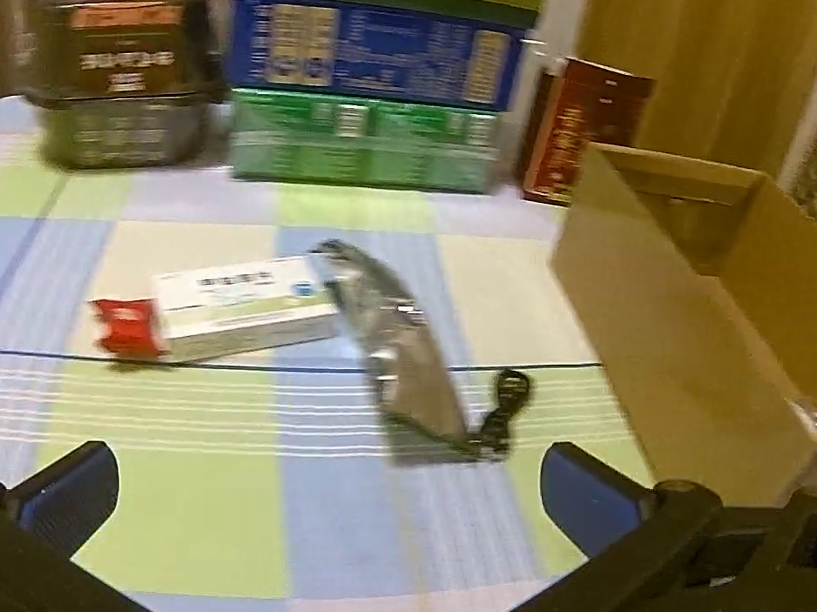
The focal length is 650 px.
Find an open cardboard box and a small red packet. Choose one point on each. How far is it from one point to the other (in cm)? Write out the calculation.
Open cardboard box: pixel (752, 294), depth ≈ 55.2 cm
Small red packet: pixel (124, 323), depth ≈ 42.5 cm
Offset across the image ≈ 56.2 cm
Depth offset = 55.2 - 42.5 = 12.7 cm
Straight-line distance = √(offset across the image² + depth offset²) = √(56.2² + 12.7²) = 57.6 cm
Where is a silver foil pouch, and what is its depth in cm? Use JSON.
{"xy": [403, 364], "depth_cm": 39.0}
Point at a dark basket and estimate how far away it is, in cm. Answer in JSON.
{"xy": [124, 85], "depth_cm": 56.1}
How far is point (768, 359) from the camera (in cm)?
50.8
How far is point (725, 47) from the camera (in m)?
0.806
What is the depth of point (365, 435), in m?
0.409
